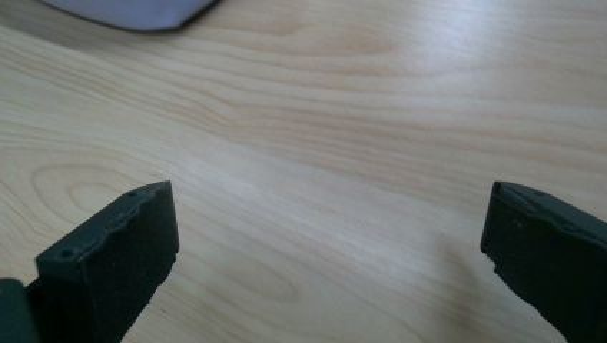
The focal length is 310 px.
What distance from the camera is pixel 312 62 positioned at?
0.528 feet

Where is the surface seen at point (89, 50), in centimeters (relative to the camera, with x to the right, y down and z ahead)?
(-12.2, -6.9, 17.7)

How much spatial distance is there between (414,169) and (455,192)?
0.058 feet

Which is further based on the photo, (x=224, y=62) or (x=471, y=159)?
(x=224, y=62)

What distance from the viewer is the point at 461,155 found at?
0.13 meters

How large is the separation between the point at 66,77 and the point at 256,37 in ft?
0.35

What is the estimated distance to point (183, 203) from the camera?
0.13 metres

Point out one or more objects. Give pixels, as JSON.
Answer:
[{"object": "case", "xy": [136, 13]}]

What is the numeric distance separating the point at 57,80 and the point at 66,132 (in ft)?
0.14

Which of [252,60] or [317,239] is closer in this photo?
[317,239]

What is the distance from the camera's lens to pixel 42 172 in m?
0.14

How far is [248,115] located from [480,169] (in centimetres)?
10.3

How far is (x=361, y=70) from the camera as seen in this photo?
6.12 inches

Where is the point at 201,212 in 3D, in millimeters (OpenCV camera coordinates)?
(-41, 17, 126)

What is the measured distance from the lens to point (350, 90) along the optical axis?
5.89 inches

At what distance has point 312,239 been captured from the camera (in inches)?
4.60

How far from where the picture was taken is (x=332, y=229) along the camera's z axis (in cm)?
11.8
